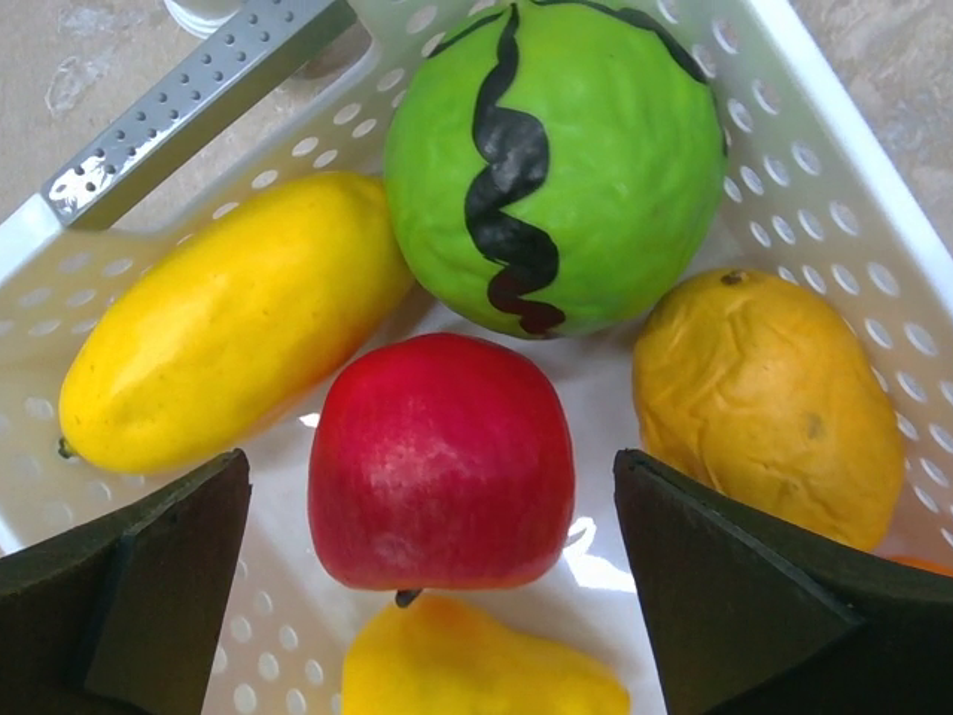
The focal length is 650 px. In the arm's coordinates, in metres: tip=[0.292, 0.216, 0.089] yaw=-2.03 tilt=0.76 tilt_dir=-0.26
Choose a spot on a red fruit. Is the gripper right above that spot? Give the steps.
Red fruit: at (442, 475)
Spot straight below the gripper: (431, 480)
Offset right in the picture ≈ 0.004 m
Offset up in the picture ≈ 0.003 m
Picture right, in the arm's axes = (cos(yaw), sin(yaw)) = (cos(-2.03), sin(-2.03)) = (-0.443, -0.896)
Picture up, in the arm's axes = (-sin(yaw), cos(yaw)) = (0.896, -0.443)
Move = offset right · picture right + offset up · picture up = 0.004 · (-0.443, -0.896) + 0.003 · (0.896, -0.443) = (0.001, -0.005) m
Target = tip + move = (0.292, 0.216) + (0.001, -0.005) = (0.293, 0.211) m
Length of the move = √(0.001² + (-0.005)²) = 0.005 m
Lined up (within 0.02 m)? 0.005 < 0.02, so yes
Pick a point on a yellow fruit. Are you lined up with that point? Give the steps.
Yellow fruit: at (258, 306)
Spot straight below the gripper: (431, 480)
Offset right in the picture ≈ -0.045 m
Offset up in the picture ≈ 0.040 m
Picture right, in the arm's axes = (cos(yaw), sin(yaw)) = (cos(-2.03), sin(-2.03)) = (-0.443, -0.896)
Picture up, in the arm's axes = (-sin(yaw), cos(yaw)) = (0.896, -0.443)
Move = offset right · picture right + offset up · picture up = -0.045 · (-0.443, -0.896) + 0.040 · (0.896, -0.443) = (0.056, 0.023) m
Target = tip + move = (0.292, 0.216) + (0.056, 0.023) = (0.348, 0.239) m
Length of the move = √(0.056² + 0.023²) = 0.061 m
Lined up (within 0.02 m)? 0.061 ≥ 0.02, so no
